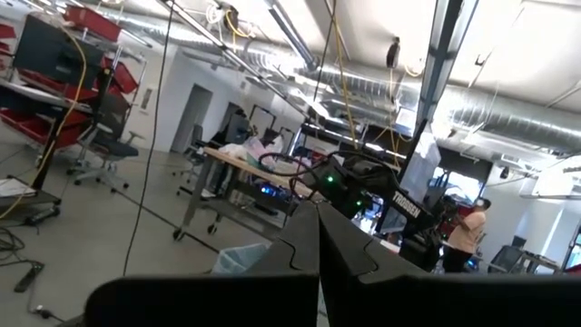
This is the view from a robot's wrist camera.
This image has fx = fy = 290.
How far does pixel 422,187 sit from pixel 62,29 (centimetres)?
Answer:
295.7
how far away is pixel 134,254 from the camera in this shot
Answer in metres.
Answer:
2.530
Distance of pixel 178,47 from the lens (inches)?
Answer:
217.7
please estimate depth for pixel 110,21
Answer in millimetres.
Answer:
4053
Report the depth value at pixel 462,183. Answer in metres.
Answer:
4.972
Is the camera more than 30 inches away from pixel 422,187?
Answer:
Yes
